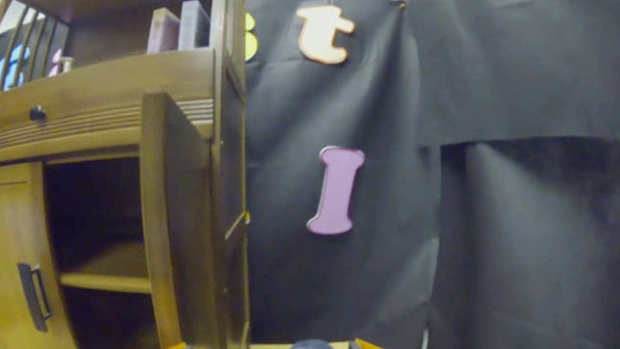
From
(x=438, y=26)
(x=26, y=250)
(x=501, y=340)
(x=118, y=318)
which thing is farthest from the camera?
(x=438, y=26)

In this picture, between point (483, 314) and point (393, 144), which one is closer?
point (483, 314)

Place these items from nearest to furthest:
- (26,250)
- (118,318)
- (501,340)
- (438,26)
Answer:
1. (26,250)
2. (501,340)
3. (118,318)
4. (438,26)

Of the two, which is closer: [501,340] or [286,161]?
[501,340]

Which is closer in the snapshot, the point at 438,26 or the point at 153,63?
the point at 153,63

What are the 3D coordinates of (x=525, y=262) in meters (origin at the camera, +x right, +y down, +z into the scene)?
(0.451, 0.174, 0.508)

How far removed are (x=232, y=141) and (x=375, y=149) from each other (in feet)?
1.89

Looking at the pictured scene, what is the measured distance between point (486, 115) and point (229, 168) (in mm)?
581

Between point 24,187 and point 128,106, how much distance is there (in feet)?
0.78

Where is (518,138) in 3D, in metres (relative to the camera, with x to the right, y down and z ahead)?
(0.425, -0.103, 0.533)

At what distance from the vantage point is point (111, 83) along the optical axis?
359mm

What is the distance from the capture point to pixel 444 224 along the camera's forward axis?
0.91 metres

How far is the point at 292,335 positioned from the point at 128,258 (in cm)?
65.5

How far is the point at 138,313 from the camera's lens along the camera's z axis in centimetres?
66.0

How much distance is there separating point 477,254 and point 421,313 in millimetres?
402

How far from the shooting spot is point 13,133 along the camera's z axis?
33.2cm

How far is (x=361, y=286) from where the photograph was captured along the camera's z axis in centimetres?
93.4

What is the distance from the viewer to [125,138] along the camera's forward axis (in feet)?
1.17

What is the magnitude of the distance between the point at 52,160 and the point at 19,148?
3.12 inches

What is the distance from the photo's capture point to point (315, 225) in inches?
36.12

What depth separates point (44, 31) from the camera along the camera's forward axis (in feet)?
1.78

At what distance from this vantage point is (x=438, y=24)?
821 millimetres

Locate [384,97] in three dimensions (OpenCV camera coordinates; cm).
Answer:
(24.9, -29.4, 99.1)
